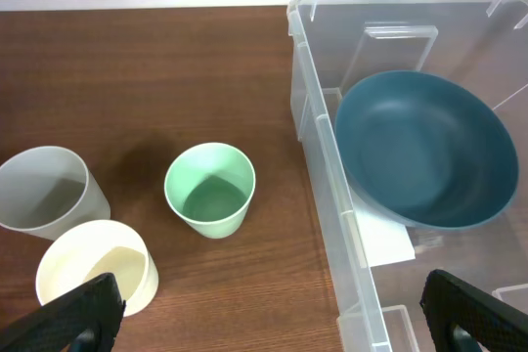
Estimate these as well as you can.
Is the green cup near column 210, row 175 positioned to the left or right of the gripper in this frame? left
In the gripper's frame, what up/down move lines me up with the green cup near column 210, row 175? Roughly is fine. down by 7cm
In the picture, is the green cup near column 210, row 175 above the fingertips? yes
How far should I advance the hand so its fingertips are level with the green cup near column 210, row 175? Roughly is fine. 22cm
